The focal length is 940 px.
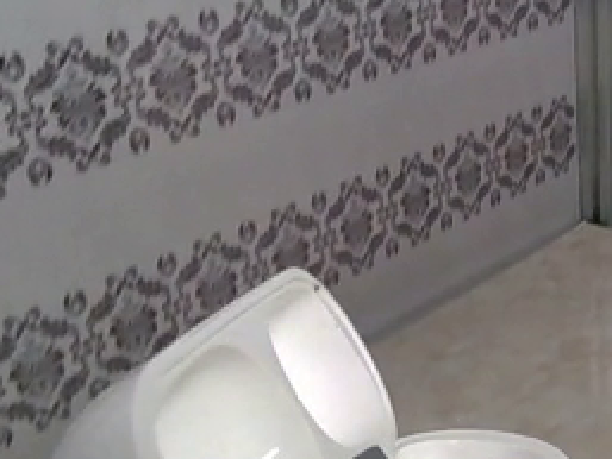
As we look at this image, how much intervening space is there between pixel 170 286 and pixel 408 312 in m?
0.208

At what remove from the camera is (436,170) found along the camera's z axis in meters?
0.709

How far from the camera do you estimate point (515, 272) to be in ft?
2.349

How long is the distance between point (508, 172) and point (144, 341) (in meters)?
0.341

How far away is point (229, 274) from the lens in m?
0.606

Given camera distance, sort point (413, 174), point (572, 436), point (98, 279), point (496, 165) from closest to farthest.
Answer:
point (572, 436)
point (98, 279)
point (413, 174)
point (496, 165)

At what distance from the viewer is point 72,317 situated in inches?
21.40

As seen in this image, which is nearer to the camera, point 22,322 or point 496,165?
point 22,322

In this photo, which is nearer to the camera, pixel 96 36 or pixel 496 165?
pixel 96 36

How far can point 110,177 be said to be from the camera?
54.3 centimetres

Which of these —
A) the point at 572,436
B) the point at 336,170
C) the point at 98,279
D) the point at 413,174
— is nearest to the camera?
the point at 572,436

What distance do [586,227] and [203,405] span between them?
0.751 metres

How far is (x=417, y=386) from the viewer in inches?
23.16

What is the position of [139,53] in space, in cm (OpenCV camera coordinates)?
(-9.0, -9.7, 53.9)

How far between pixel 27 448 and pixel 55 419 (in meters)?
0.021

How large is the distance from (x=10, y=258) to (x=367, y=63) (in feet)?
0.875

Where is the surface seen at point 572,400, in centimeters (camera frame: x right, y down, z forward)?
(16.0, 10.3, 54.5)

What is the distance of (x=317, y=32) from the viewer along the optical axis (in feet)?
2.011

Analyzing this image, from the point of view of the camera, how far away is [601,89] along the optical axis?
78.9 centimetres

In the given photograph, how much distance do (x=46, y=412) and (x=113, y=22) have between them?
0.218m

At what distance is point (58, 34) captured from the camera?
1.669 feet

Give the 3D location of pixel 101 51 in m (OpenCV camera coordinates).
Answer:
(-0.107, -0.095, 0.526)
